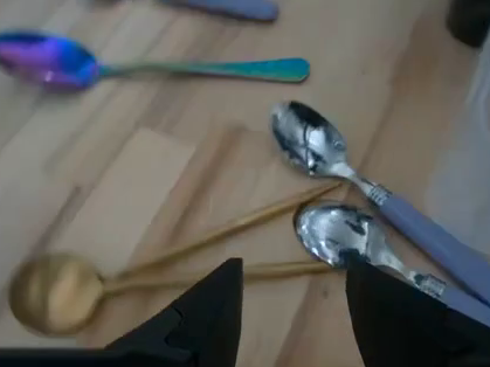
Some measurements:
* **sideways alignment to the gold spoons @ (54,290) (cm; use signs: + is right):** -11.1
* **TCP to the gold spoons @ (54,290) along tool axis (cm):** 5.9
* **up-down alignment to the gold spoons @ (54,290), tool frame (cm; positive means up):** -4.0
